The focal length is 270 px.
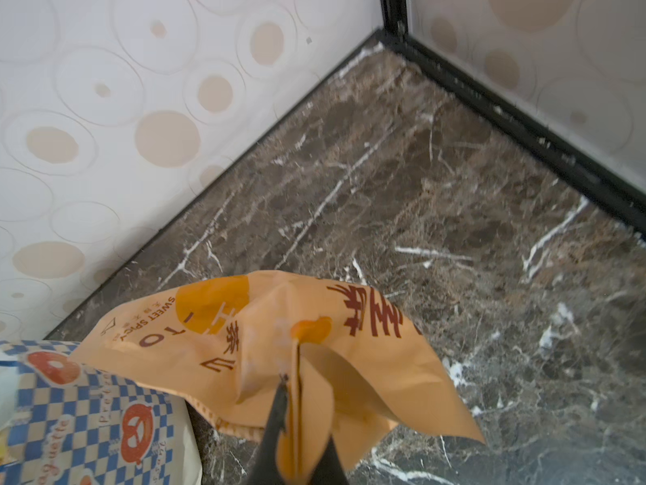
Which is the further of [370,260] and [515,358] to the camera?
[370,260]

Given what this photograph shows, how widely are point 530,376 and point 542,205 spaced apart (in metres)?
0.167

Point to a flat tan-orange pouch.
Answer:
[267,332]

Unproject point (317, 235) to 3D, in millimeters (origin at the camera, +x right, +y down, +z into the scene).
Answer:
(-10, -9, 404)

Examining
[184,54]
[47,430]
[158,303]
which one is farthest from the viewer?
[184,54]

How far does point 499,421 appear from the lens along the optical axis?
280 millimetres

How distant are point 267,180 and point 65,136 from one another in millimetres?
303

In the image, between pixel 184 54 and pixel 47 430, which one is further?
pixel 184 54

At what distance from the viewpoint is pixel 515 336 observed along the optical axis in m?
0.294

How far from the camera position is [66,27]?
289 millimetres

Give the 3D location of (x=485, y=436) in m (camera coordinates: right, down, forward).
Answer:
(0.155, 0.176, 0.281)

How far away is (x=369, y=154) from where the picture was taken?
41.1cm

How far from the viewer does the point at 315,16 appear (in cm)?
43.0

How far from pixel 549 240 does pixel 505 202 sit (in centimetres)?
5.5

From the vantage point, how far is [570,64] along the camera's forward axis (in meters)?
0.316

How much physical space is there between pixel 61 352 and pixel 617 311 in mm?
524

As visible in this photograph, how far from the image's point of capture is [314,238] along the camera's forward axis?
40.4 cm

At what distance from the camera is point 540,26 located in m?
0.315
